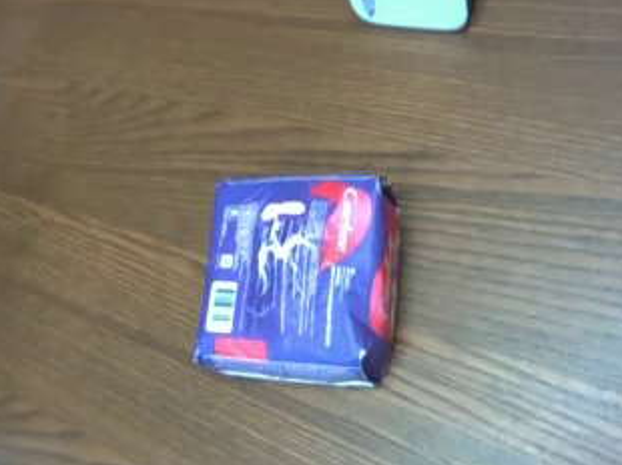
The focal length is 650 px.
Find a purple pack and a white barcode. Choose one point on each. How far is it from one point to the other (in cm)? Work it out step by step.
Purple pack: pixel (303, 253), depth: about 40.4 cm
White barcode: pixel (223, 293), depth: about 42.8 cm
Difference across the image: about 5.8 cm
Depth difference = 42.8 - 40.4 = 2.4 cm
Distance = sqrt(difference across the image^2 + depth difference^2) = sqrt(5.8^2 + 2.4^2) = 6.3 cm
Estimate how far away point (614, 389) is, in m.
0.369
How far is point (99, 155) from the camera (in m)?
0.586
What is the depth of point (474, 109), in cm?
44.9
